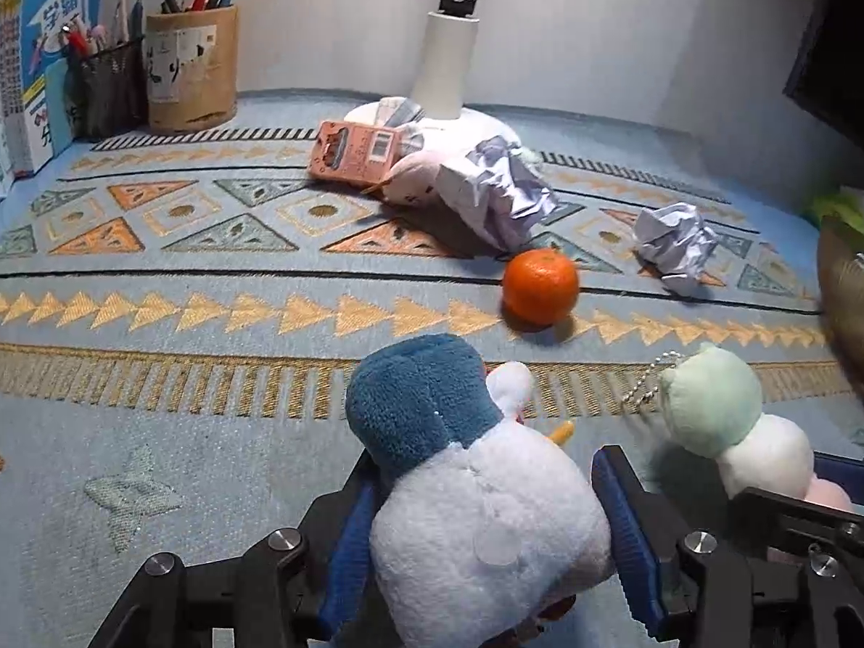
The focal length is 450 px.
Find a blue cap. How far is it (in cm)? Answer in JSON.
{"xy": [422, 399], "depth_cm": 9.6}
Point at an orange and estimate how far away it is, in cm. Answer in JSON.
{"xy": [540, 287], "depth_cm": 20.8}
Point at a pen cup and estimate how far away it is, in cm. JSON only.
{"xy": [192, 66], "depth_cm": 27.3}
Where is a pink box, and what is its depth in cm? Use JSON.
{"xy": [358, 153], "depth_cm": 26.9}
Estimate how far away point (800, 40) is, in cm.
38.7
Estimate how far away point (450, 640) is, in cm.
7.5
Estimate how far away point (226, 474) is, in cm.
13.4
